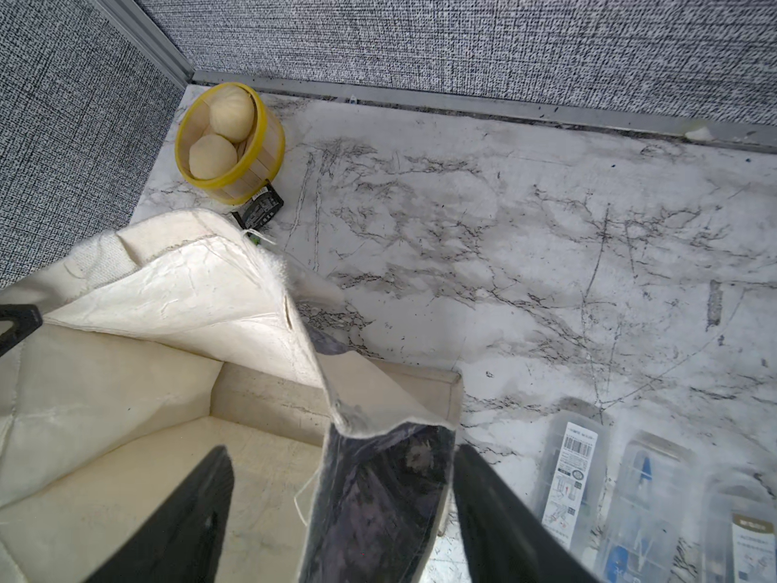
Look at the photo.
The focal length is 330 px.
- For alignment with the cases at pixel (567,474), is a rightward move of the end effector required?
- Yes
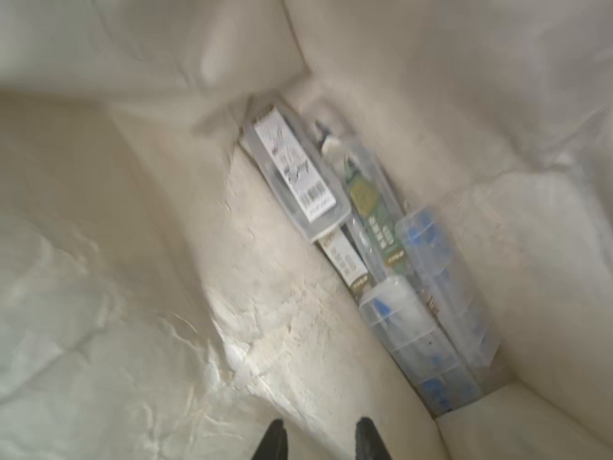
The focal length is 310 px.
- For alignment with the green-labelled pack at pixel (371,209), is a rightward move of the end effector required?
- Yes
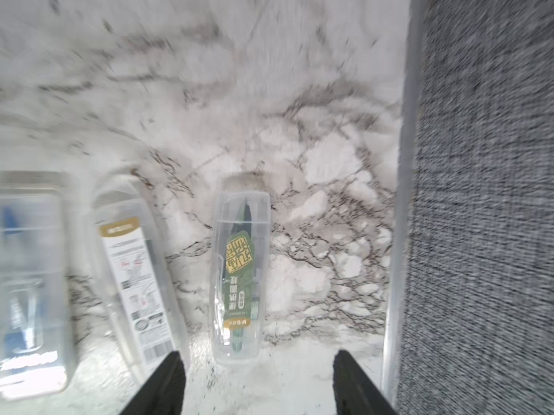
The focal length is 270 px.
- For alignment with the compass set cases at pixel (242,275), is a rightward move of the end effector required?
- No
